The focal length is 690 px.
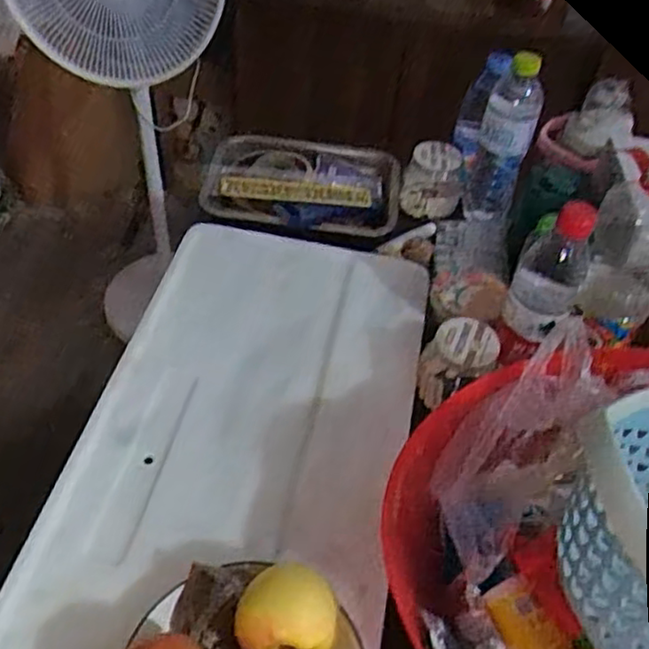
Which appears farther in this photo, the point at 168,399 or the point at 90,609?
the point at 168,399

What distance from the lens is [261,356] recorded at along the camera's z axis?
727 mm

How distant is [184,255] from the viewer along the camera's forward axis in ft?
2.70

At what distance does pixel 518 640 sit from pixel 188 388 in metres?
0.39

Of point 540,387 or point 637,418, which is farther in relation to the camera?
point 540,387

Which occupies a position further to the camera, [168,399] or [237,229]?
[237,229]

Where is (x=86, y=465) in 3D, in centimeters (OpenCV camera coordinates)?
(-21.9, 12.9, 63.3)

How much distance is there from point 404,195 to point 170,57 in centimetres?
54.2

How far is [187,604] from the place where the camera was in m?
0.52

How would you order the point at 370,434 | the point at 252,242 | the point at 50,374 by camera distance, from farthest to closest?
the point at 50,374 > the point at 252,242 > the point at 370,434

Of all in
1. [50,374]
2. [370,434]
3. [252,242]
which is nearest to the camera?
[370,434]

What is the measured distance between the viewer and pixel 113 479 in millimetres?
628

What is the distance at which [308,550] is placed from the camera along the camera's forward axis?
57.4 centimetres

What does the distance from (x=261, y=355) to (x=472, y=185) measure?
0.37 meters

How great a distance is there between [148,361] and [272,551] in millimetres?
256

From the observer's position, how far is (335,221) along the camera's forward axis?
2.855ft

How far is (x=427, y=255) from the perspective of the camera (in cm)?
85.8

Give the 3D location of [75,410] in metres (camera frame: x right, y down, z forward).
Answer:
(-0.598, 0.206, 1.655)

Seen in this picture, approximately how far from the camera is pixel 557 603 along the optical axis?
19.07 inches

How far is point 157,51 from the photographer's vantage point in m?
1.17

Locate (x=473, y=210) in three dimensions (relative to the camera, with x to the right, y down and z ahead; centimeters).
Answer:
(20.2, -15.4, 93.0)

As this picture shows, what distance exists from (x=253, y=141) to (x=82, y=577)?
2.066ft

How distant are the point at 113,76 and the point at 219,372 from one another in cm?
72.1
